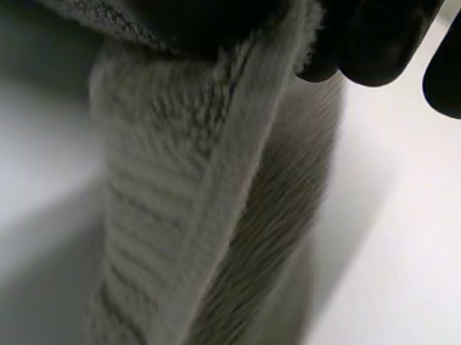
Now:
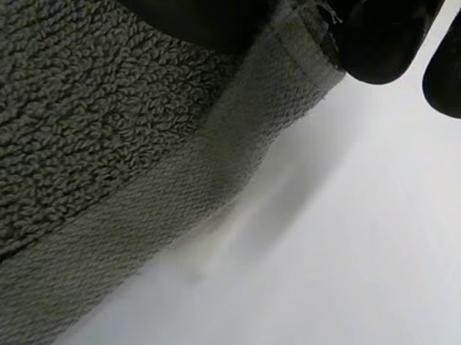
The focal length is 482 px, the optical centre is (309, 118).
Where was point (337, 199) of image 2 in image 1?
out of view
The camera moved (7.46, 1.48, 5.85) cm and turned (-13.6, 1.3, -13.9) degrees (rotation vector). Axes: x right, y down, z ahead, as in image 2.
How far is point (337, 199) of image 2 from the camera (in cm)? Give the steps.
In image 1: out of view, so can't triangulate
Depth ≈ 21.2 cm
